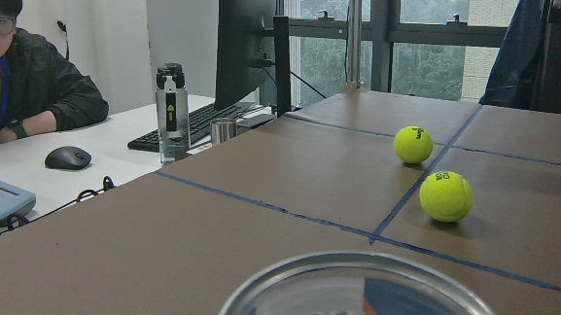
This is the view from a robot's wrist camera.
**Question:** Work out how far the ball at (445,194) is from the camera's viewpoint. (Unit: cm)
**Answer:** 57.9

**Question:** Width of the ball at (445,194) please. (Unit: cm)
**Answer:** 6.7

